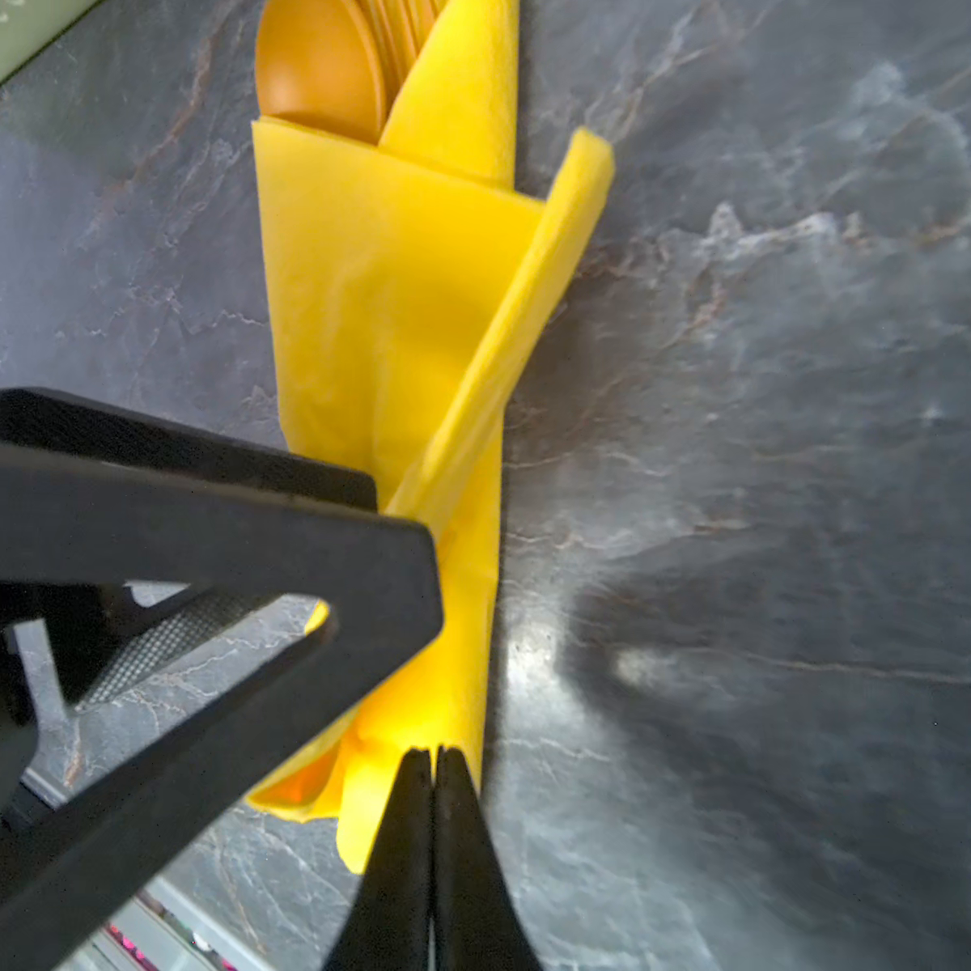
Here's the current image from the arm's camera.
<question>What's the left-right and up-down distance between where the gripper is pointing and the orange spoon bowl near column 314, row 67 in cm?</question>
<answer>2.4 cm left; 10.7 cm up</answer>
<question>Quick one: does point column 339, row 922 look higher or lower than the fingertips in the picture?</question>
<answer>lower</answer>
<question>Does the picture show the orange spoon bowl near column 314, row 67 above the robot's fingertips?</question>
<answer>yes</answer>
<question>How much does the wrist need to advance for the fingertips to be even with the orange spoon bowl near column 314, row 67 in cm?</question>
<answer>8.5 cm</answer>
